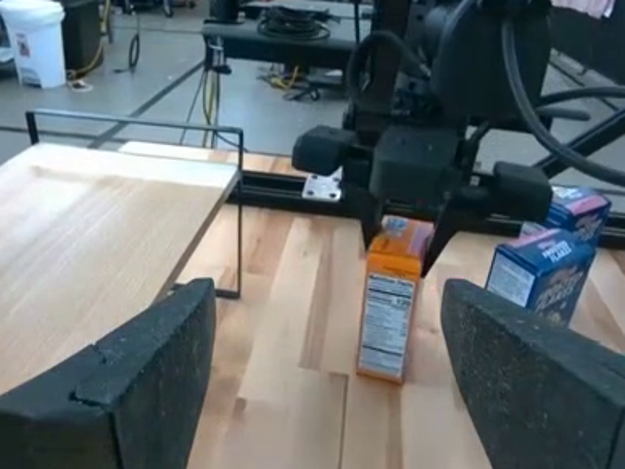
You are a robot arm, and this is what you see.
If the blue box at (542, 263) gets towed away from the middle of the image, which side goes first, right or left?
right

To slide the blue box at (542, 263) away from the centre of the photo, which side of it should you push on, right or left?
left

